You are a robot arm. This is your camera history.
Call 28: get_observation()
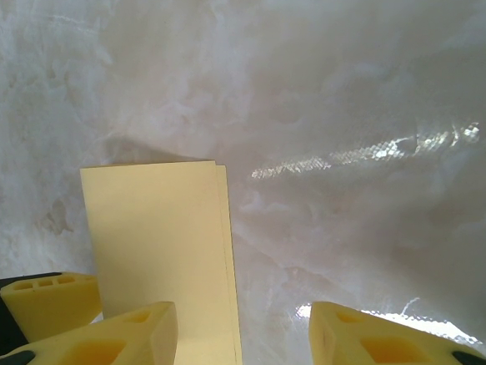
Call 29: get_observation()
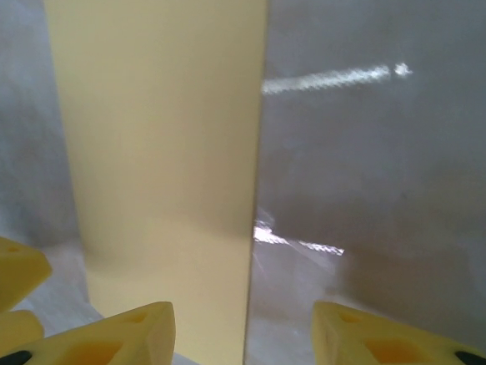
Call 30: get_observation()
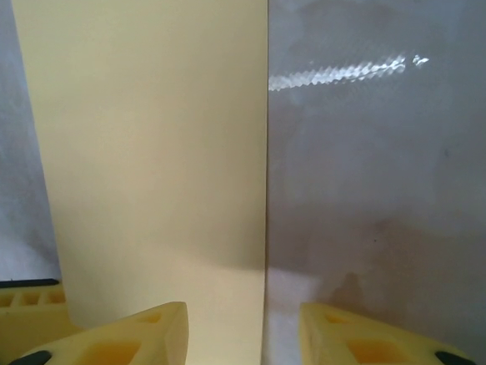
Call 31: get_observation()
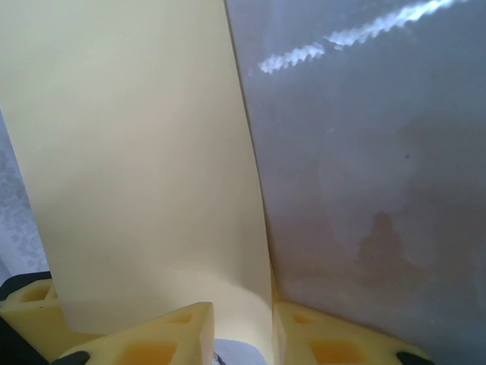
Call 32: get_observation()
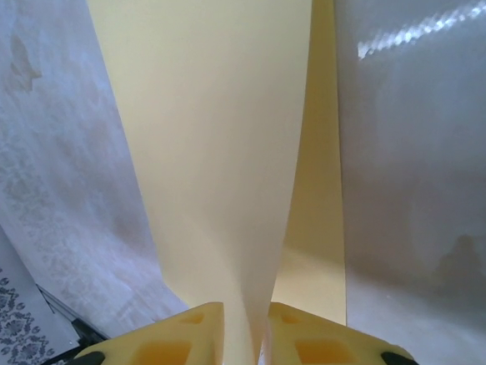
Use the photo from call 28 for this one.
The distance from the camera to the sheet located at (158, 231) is 15.3cm.
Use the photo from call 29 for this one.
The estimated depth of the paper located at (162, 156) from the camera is 12.0cm.
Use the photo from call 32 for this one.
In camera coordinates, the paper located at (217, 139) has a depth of 10.9cm.
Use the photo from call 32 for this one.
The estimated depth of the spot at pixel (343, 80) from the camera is 7.5cm.
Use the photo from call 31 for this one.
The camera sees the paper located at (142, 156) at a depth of 9.2cm.
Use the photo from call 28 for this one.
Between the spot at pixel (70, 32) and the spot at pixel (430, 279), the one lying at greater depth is the spot at pixel (70, 32).
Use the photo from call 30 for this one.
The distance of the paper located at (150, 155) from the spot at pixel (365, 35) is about 7.4cm.
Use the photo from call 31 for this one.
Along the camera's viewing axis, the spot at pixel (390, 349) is 6.3cm out.
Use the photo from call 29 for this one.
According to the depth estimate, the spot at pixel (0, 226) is 21.8cm from the camera.
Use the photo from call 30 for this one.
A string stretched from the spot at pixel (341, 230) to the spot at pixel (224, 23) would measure 5.8cm.
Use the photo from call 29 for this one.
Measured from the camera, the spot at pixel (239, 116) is 9.9cm away.
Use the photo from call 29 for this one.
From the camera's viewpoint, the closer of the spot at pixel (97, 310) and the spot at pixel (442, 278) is the spot at pixel (442, 278).
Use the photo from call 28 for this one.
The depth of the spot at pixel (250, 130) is 13.0cm.
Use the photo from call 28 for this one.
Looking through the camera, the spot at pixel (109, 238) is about 16.1cm away.
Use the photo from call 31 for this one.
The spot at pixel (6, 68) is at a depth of 9.9cm.
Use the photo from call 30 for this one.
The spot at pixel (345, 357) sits 6.0cm from the camera.
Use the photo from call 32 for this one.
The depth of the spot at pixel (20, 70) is 19.9cm.
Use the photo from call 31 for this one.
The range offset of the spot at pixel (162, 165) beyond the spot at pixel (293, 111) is 3.0cm.
